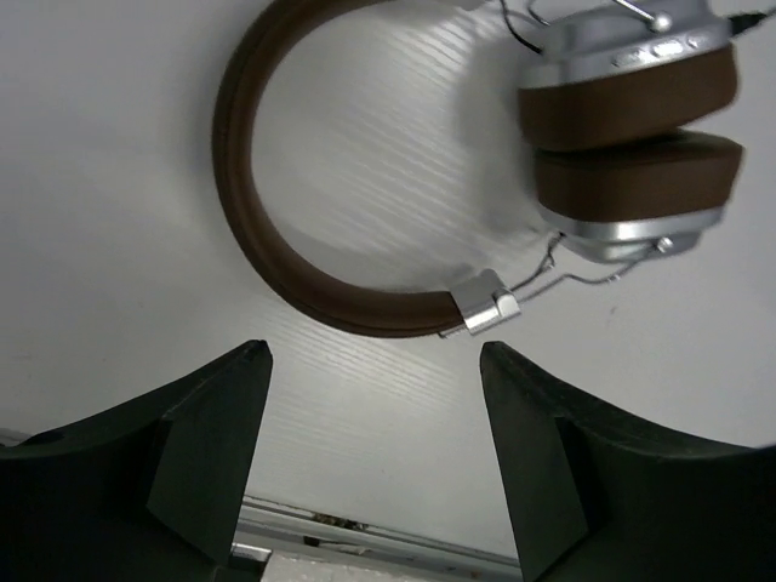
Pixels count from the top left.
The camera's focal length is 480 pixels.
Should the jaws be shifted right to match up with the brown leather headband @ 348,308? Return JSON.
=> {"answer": false}
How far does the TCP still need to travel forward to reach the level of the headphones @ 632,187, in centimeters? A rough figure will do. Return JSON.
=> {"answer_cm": 6}
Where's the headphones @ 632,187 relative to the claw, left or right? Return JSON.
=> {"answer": "right"}
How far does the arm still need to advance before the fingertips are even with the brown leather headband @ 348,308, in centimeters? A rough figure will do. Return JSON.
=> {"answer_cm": 5}
